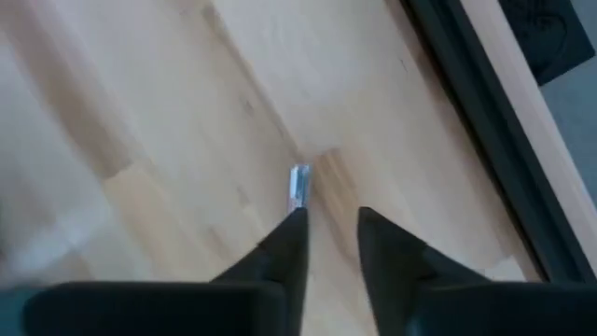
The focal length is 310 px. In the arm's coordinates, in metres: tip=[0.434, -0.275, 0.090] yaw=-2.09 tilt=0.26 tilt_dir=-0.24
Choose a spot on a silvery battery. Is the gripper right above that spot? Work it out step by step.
Silvery battery: at (298, 185)
Spot straight below the gripper: (328, 185)
Offset right in the image ≈ -0.018 m
Offset up in the image ≈ 0.000 m
Image right, in the arm's axes = (cos(yaw), sin(yaw)) = (cos(-2.09), sin(-2.09)) = (-0.496, -0.868)
Image up, in the arm's axes = (-sin(yaw), cos(yaw)) = (0.868, -0.496)
Move = offset right × image right + offset up × image up = -0.018 × (-0.496, -0.868) + 0.000 × (0.868, -0.496) = (0.009, 0.016) m
New position = tip + move = (0.434, -0.275) + (0.009, 0.016) = (0.443, -0.259) m
Distance to move = √(0.009² + 0.016²) = 0.018 m
Lined up (within 0.02 m)? 0.018 < 0.02, so yes
